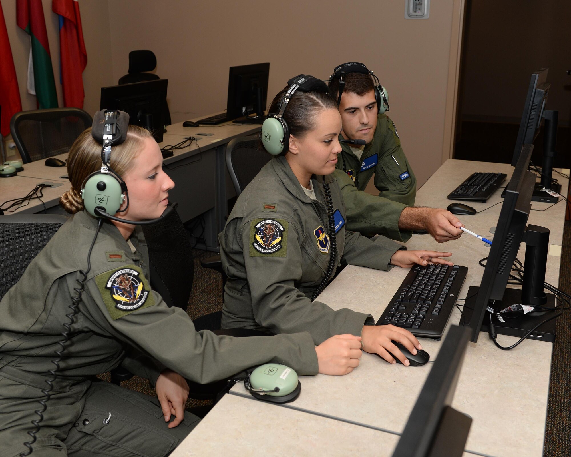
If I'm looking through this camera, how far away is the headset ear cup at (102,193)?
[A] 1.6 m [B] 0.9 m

[A]

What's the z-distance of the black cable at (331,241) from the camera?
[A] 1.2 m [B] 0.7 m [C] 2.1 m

[C]

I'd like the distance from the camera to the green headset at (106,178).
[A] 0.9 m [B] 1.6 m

[B]

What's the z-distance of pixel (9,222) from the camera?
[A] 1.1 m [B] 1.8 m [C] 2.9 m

[B]

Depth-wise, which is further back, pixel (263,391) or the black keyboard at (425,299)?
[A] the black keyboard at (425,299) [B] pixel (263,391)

[A]

